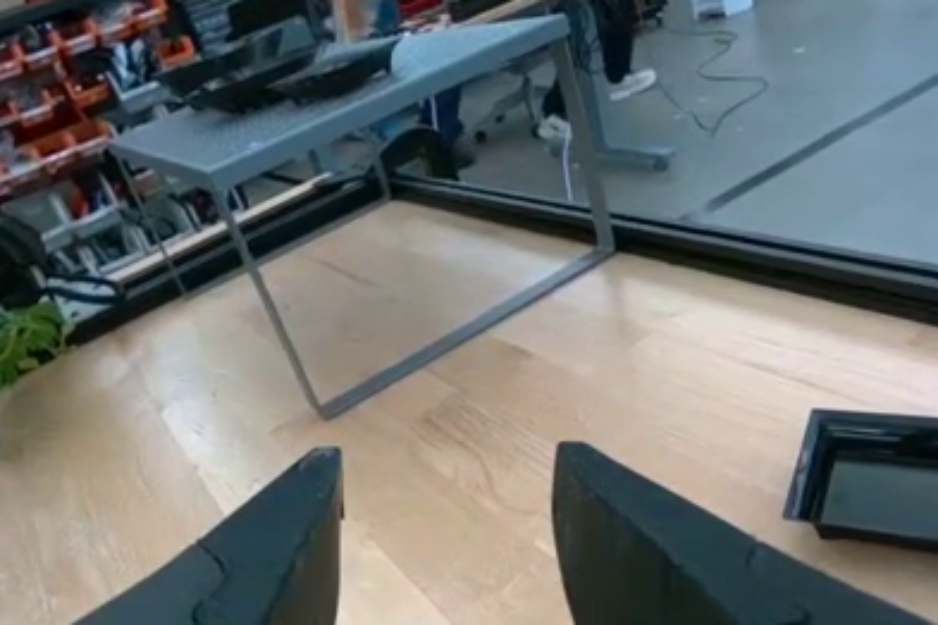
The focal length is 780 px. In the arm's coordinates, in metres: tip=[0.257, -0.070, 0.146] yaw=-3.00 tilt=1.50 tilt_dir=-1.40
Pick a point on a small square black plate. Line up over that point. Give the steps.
Small square black plate: pixel (905, 480)
Going straight down, the gripper lands: below the image
Gap right in the image: about 0.134 m
Gap up in the image: about 0.131 m
Image right, in the arm's axes = (cos(yaw), sin(yaw)) = (cos(-3.00), sin(-3.00)) = (-0.990, -0.141)
Image up, in the arm's axes = (-sin(yaw), cos(yaw)) = (0.141, -0.990)
Move = gap right * image right + gap up * image up = 0.134 * (-0.990, -0.141) + 0.131 * (0.141, -0.990) = (-0.114, -0.149) m
Target = tip + move = (0.257, -0.070) + (-0.114, -0.149) = (0.143, -0.219) m
Length of the move = sqrt((-0.114)^2 + (-0.149)^2) = 0.188 m
Already lined up (within 0.02 m)? 0.188 >= 0.02, so no
